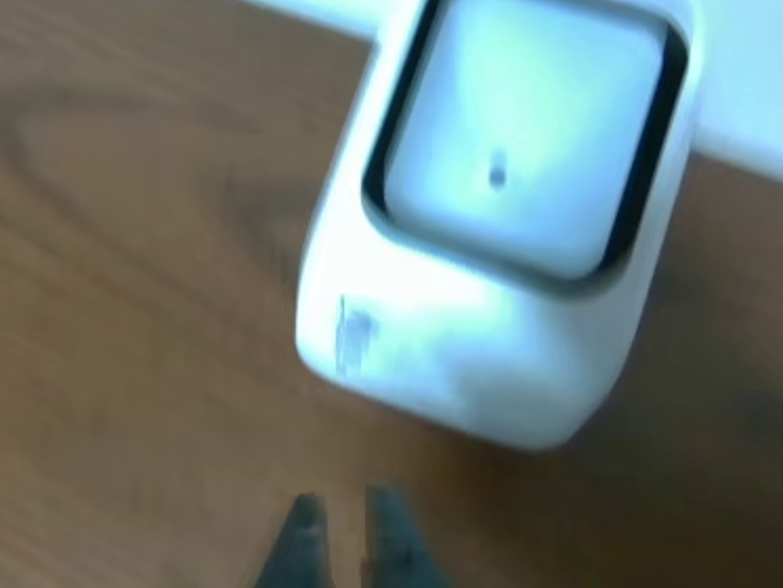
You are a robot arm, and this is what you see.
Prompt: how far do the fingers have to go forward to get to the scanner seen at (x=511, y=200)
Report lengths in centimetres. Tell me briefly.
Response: The scanner seen at (x=511, y=200) is 9.7 centimetres ahead.

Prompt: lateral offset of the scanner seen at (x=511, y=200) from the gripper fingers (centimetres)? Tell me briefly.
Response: 4.7 centimetres to the right or so.

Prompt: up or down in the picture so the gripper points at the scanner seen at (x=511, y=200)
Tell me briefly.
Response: Up.

